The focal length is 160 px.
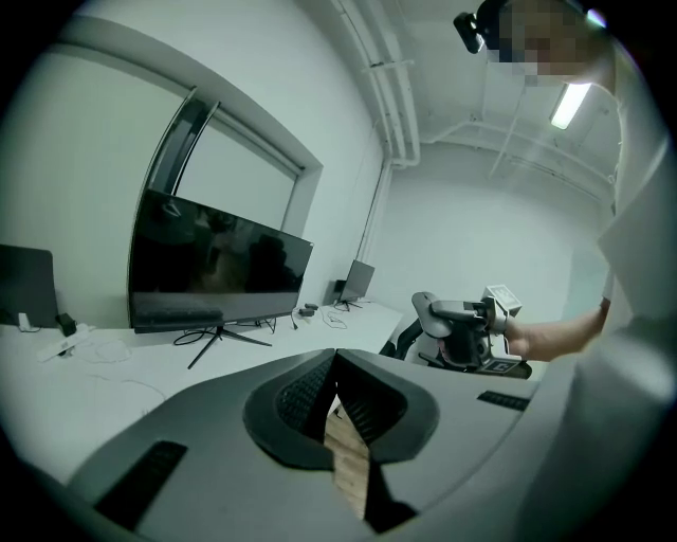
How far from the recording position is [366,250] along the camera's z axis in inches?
74.07

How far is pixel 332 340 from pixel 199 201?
0.97 m

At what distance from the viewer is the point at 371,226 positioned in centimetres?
186.4

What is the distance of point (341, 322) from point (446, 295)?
4.817ft

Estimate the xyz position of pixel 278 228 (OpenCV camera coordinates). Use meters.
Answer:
(-0.381, -0.299, 1.049)

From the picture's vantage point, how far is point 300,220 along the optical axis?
1006 millimetres

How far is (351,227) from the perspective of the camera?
5.208 ft

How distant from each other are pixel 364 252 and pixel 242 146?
60.88 inches

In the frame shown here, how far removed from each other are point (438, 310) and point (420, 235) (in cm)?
195.5

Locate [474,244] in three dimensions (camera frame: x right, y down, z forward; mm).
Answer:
(1718, -338, 1585)

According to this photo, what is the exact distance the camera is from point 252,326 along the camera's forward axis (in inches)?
27.21

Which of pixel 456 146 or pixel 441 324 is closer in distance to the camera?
pixel 441 324

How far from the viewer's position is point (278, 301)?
0.65 metres

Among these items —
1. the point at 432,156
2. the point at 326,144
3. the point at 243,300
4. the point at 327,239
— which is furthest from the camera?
the point at 432,156

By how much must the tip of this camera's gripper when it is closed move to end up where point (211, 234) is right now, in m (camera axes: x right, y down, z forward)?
(-0.328, -0.150, 0.242)

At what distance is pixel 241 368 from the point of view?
1.398ft

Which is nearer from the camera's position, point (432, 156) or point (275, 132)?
point (275, 132)

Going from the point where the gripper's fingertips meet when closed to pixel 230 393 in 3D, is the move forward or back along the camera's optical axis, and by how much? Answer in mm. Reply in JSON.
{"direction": "back", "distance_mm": 59}

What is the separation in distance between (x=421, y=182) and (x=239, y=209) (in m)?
2.22

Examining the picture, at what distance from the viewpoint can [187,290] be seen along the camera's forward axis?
340 millimetres

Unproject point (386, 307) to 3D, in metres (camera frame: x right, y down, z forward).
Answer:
(0.683, 0.471, 2.009)

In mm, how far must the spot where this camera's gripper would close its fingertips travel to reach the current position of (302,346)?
655

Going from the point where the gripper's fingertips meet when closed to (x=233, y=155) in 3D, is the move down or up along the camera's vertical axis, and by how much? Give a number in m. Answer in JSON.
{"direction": "up", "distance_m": 0.655}

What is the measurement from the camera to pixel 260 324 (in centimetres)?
73.3

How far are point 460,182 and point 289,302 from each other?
2496mm

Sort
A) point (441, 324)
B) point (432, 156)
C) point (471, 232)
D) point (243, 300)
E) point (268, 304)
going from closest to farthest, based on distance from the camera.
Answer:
point (441, 324) < point (243, 300) < point (268, 304) < point (471, 232) < point (432, 156)

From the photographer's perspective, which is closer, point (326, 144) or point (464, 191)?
point (326, 144)
